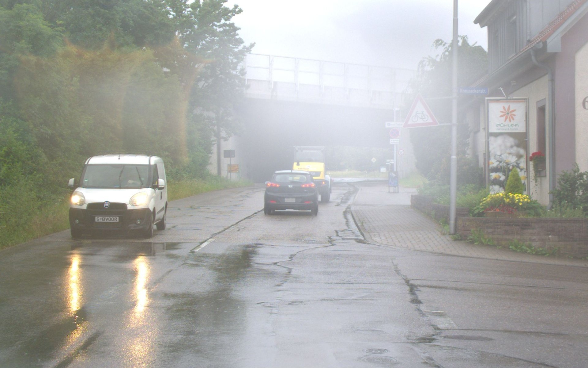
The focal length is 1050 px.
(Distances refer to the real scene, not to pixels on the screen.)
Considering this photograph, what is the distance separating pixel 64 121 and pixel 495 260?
16.6 meters

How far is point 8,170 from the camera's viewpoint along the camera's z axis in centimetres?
2051

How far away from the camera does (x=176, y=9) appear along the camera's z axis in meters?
77.1

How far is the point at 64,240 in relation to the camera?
21.2 metres

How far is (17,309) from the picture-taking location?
1100 cm

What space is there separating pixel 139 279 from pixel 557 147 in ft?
33.1

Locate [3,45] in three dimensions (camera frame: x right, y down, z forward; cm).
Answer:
(-772, -357, 2806)

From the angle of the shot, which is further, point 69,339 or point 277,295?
point 277,295

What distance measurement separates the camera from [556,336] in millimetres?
10009

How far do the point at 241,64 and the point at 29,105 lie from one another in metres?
52.7

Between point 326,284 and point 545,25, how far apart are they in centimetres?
1539

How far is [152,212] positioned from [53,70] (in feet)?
20.9

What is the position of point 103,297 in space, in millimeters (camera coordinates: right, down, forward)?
(-3867, 2370, 21465)

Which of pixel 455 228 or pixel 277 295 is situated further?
pixel 455 228

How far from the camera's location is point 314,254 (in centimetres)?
1796

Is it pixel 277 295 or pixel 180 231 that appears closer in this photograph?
pixel 277 295

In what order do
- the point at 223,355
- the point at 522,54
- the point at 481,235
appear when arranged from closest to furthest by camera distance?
the point at 223,355 → the point at 481,235 → the point at 522,54

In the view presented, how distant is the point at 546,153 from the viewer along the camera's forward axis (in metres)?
24.9

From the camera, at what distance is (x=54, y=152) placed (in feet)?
98.6

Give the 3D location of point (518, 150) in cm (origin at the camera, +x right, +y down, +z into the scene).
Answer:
(523, -69, 2418)

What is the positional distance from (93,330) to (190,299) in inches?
96.6

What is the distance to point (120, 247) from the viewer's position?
70.9 ft

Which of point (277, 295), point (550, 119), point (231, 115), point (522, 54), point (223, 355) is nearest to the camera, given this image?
point (223, 355)
